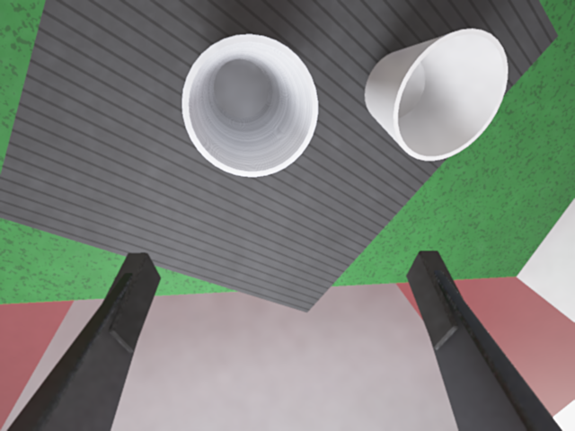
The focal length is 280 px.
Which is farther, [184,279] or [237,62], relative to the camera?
[184,279]

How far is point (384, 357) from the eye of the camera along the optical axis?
60.8 centimetres

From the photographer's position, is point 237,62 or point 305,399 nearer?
point 237,62

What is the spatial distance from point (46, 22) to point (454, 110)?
0.321 m

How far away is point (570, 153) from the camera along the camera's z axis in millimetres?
358

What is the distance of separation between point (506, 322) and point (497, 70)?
258.4 cm

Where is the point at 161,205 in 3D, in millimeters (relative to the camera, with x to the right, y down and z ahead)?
(-128, -10, 279)

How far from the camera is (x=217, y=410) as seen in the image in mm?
475

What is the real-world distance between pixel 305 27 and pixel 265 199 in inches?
6.32

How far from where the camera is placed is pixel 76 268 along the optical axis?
29.7 centimetres

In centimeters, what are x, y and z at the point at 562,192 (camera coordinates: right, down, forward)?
(39.2, -3.3, 39.3)

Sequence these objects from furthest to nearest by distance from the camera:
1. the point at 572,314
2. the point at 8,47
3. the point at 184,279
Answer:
1. the point at 572,314
2. the point at 184,279
3. the point at 8,47

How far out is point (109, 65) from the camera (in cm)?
21.2

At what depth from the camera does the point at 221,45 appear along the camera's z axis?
13.4cm

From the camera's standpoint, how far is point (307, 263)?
1.190 ft

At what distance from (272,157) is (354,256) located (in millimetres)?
235

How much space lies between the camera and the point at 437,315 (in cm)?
9.9

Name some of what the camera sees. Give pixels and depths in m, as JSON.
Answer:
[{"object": "cup", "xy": [250, 105], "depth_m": 0.244}]
